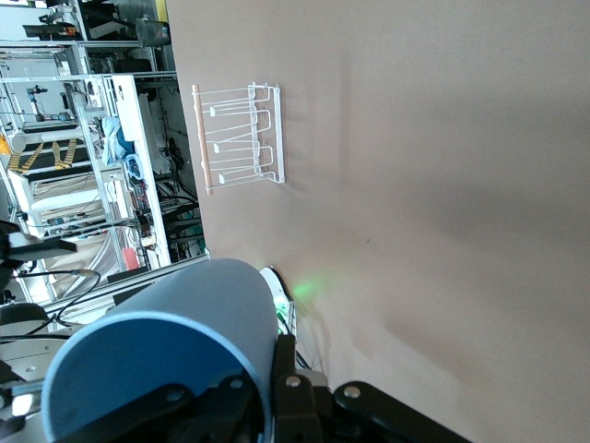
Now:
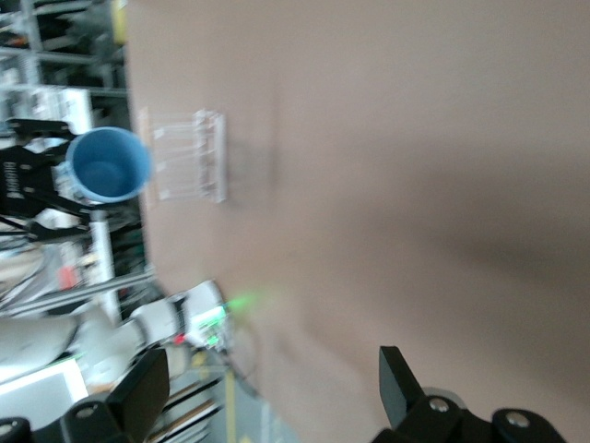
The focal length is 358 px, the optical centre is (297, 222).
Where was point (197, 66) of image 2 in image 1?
[247, 33]
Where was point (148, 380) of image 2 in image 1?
on the gripper
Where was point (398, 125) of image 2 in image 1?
[524, 79]
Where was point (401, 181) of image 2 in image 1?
[526, 153]
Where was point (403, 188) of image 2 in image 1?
[528, 162]
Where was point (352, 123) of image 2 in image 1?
[452, 81]
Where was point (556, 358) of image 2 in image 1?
out of view
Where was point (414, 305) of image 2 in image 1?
[539, 308]
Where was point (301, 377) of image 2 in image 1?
[380, 374]
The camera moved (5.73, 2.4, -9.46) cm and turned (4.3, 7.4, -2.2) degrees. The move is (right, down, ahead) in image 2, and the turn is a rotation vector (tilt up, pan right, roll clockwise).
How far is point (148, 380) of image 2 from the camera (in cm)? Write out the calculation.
In image 1: it moves with the camera, so can't triangulate
Depth ≈ 13.0 cm
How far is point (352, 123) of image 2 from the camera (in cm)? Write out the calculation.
In image 1: (452, 81)
Lens distortion: small
With the camera's turn undone = (452, 81) rotated by (-4.3, -7.4, 2.2) degrees = (401, 122)
Parallax in x = 401 - 352 = 49 px
Pixels from centre = 401 - 297 = 104 px
Depth = (focal length · move right - pixels from centre · move ahead) / parallax = (358 · 5.73 - 104 · (-9.46)) / 49 = (2051.34 - (-983.84)) / 49 = 3035.18 / 49 = 61.9 cm
